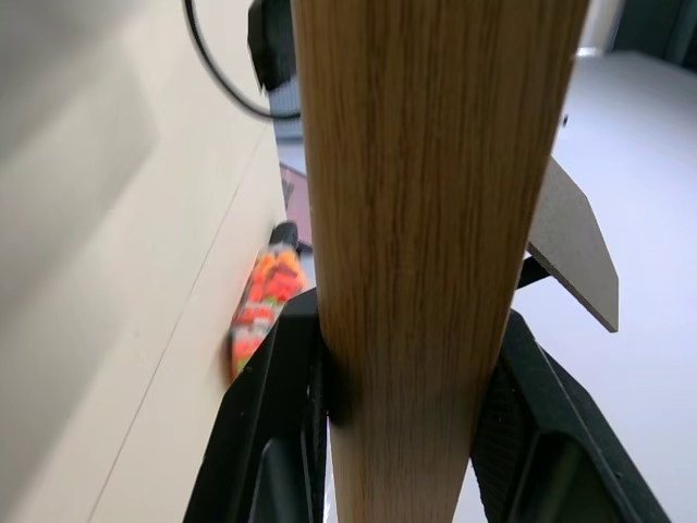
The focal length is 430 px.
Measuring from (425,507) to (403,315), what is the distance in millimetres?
58

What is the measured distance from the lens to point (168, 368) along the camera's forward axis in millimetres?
337

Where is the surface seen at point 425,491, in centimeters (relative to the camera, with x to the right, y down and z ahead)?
(1.7, 4.8, 9.0)

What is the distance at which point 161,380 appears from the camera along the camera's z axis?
1.076 ft

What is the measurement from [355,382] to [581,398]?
33mm

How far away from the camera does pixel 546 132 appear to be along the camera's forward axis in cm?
5.3

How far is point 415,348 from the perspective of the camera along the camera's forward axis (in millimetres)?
64

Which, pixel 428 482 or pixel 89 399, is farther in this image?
pixel 89 399

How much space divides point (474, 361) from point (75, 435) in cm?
24.8

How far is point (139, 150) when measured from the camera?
301 millimetres

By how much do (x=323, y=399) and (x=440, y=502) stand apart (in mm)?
42

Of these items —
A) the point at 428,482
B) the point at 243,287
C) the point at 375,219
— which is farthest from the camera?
the point at 243,287

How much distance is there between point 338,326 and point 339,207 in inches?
0.75

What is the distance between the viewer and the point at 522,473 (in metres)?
0.061

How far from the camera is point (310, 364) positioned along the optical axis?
2.56 inches

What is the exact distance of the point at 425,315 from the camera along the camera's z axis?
61mm

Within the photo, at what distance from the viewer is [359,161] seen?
54 mm

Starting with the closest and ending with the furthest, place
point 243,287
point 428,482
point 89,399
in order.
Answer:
point 428,482, point 89,399, point 243,287

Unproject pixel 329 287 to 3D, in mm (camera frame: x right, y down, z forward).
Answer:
(-2, 4, 63)

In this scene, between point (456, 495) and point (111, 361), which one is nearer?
point (456, 495)

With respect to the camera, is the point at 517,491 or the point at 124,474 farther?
the point at 124,474

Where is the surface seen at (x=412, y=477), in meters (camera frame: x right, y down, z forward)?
(0.014, 0.044, 0.086)

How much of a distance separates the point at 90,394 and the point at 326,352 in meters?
0.234
